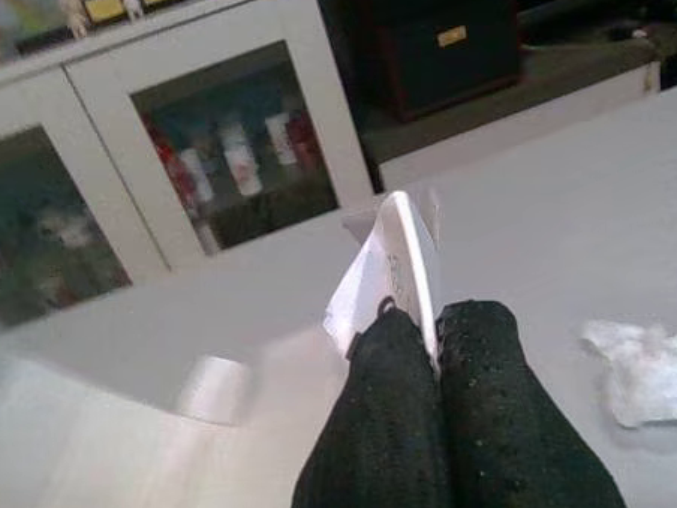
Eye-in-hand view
What is the depth value of the spot at (54, 236) (centimeters)? Just the number. -> 107.2
Is the spot at (6, 282) nearer than 200 centimeters to the camera or not? True or false? -> true
distance from camera to the spot at (484, 26) (centimeters)? Just the number. -> 103.7
Could you estimate how far the spot at (592, 465) is from the camera (centimeters)? Just the number. -> 6.3
Need depth of the spot at (283, 144) from the camera. I need it in centimeters. Just the number. -> 109.1
How far does the spot at (255, 375) lie from the point of view of this shot (centimeters)? Just the number. -> 37.9
How far are the spot at (54, 236) and the spot at (150, 63) from each other (centimeters)? Just the number. -> 35.8
